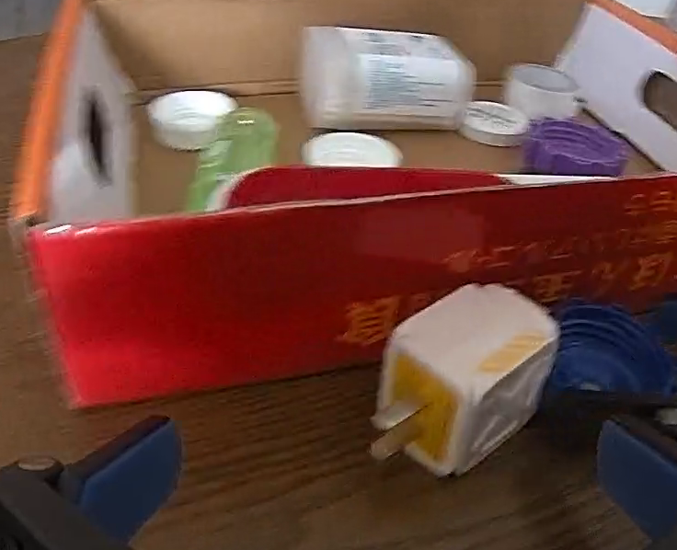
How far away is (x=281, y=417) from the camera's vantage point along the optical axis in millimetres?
212

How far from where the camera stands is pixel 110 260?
0.173 metres

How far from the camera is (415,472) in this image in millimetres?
198

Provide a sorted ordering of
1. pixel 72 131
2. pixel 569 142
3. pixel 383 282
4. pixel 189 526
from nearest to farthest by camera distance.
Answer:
pixel 189 526 < pixel 383 282 < pixel 72 131 < pixel 569 142

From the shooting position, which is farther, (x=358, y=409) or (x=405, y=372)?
(x=358, y=409)

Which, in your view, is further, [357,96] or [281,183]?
[357,96]

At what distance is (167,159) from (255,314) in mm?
156

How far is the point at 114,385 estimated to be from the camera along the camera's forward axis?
0.203 meters

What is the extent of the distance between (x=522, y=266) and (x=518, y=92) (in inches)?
7.85

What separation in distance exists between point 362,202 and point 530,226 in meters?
0.058

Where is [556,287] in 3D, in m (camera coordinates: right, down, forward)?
(0.075, 0.005, 0.231)

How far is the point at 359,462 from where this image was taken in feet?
0.658

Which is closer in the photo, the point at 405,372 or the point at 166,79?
the point at 405,372

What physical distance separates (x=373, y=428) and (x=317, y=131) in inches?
7.70

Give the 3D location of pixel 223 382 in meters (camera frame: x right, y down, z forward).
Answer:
(-0.037, 0.034, 0.216)

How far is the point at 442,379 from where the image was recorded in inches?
7.06

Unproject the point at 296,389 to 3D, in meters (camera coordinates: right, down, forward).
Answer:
(-0.014, 0.037, 0.221)

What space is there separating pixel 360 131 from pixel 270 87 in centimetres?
6.9

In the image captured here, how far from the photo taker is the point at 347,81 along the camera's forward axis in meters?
0.336

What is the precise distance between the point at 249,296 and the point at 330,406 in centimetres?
4.8

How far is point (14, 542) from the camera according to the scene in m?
0.085

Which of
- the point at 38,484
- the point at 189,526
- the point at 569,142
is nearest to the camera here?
the point at 38,484

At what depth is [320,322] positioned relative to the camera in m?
0.209
